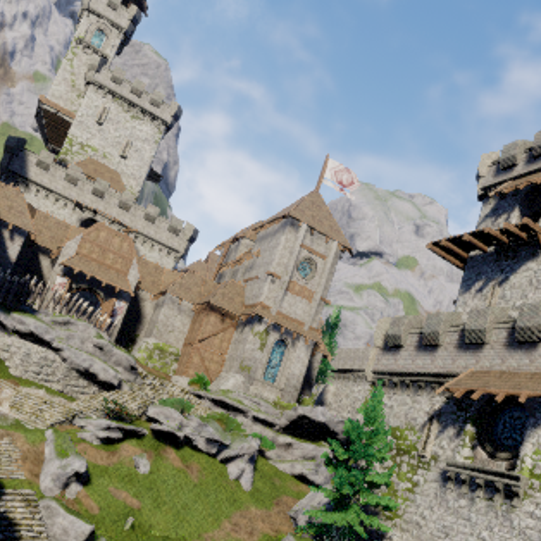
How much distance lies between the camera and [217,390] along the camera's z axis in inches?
1666

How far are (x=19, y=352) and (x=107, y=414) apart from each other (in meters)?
7.77

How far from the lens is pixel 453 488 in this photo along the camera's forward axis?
24.9m

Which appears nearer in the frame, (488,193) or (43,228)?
(488,193)

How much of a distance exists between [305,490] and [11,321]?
22.6m

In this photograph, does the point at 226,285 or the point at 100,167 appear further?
the point at 100,167

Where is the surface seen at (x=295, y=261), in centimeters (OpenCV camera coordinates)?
(208, -51, 4732)

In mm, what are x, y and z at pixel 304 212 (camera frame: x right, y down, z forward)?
(2865, -4665, 48913)

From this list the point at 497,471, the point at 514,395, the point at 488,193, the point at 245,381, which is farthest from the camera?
the point at 245,381

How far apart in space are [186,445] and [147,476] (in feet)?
14.0

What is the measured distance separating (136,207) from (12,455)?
40439 mm

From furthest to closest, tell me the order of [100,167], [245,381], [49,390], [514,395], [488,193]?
[100,167], [245,381], [488,193], [49,390], [514,395]

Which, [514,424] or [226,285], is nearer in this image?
[514,424]

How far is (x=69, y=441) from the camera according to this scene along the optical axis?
2758cm

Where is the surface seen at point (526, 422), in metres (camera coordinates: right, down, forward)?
(11.57, 7.00, 24.40)

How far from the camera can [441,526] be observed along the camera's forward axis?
24.5m

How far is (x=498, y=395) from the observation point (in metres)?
23.8

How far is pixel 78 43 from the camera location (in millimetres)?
70683

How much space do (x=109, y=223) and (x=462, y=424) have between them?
46017 millimetres

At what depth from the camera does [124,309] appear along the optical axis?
45.9 metres

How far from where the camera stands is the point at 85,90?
6980 centimetres

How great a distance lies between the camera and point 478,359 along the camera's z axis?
2692 cm

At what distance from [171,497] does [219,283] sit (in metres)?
25.4
